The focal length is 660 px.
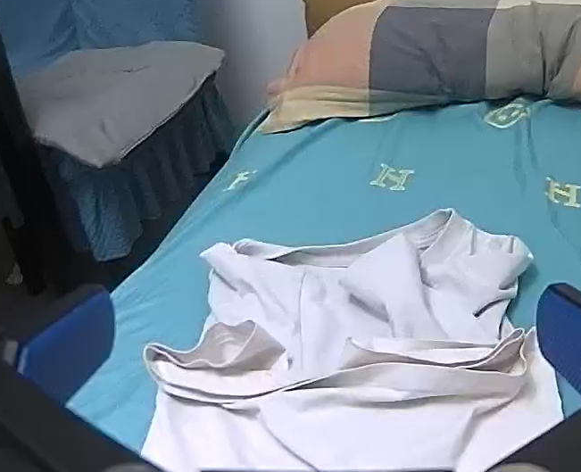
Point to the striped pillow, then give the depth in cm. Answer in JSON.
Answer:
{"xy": [486, 53], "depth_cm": 83.0}

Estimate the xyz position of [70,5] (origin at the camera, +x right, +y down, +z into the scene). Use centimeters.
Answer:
(-50.4, -50.3, 137.5)

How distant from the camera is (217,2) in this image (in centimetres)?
142.0

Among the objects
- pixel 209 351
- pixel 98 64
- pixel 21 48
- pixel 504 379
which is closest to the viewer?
pixel 504 379

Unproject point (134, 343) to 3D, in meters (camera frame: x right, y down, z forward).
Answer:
(-0.140, 0.099, 0.584)

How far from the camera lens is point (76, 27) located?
54.29 inches

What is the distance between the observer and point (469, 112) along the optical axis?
2.772ft

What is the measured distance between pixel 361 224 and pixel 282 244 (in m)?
0.09

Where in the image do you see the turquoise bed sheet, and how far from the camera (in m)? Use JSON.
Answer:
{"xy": [406, 169], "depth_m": 0.751}

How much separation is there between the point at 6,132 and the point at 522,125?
74.2cm

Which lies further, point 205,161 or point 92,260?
point 205,161

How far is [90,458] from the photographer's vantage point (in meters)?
0.07

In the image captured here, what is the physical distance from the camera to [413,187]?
0.72 meters

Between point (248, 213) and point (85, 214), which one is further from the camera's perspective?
point (85, 214)

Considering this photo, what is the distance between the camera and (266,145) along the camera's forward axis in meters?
0.88

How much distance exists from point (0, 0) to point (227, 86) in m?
0.66

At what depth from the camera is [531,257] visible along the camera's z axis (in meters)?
0.55

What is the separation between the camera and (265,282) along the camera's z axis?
554 mm

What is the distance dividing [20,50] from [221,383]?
4.434 feet
